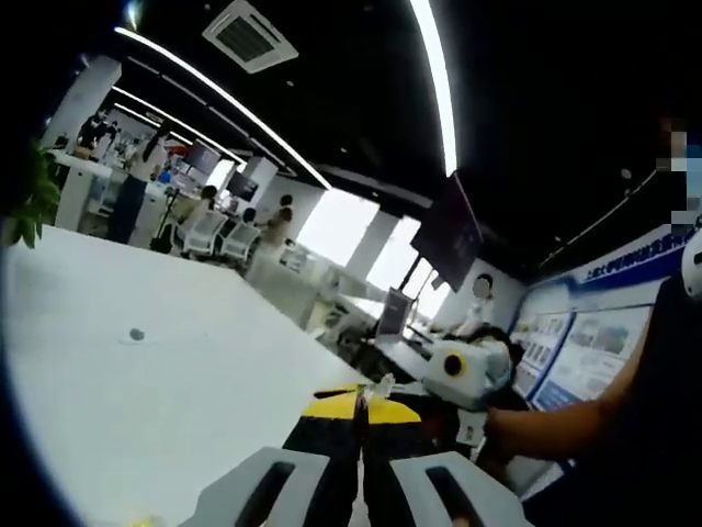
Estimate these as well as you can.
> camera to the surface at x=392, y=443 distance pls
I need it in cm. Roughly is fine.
6 cm.
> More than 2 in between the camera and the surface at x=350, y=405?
Yep.
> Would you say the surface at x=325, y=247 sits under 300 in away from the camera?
Yep.
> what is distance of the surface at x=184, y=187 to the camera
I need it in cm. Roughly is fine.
227 cm.
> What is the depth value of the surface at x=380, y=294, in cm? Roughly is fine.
469 cm.
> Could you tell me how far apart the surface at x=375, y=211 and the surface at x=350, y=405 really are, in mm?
5489 mm.
